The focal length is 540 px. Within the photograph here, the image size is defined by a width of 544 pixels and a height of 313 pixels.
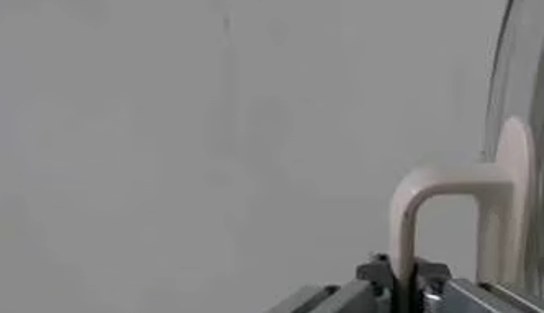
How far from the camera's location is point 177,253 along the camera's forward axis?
22.78 inches

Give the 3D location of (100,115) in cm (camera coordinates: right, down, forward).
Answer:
(-16.7, -4.1, 57.8)

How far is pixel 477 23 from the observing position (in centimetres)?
47.6

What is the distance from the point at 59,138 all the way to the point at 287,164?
0.23m

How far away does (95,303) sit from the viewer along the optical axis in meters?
0.61

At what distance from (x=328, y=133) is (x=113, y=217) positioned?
0.24 meters

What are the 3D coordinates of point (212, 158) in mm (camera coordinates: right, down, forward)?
(-56, 1, 558)

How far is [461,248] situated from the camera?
520 millimetres

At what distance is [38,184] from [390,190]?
36.2cm

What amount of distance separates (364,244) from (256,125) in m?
0.16

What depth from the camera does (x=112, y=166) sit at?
1.910 ft

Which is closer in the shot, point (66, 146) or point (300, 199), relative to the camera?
point (300, 199)

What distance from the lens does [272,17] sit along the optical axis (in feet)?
1.72

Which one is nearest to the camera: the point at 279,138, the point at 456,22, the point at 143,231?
the point at 456,22

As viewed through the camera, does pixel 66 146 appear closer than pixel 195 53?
No

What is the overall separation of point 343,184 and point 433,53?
0.508 feet

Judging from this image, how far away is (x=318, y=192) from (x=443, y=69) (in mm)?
171

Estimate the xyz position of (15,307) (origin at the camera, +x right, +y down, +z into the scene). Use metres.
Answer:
(-0.267, 0.160, 0.631)

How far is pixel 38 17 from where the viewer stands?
57.9 cm

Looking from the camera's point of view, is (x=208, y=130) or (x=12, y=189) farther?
(x=12, y=189)

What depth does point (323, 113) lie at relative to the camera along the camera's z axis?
0.53 metres

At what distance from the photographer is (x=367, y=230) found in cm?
53.6

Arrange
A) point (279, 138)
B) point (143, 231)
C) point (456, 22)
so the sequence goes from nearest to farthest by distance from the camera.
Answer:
1. point (456, 22)
2. point (279, 138)
3. point (143, 231)
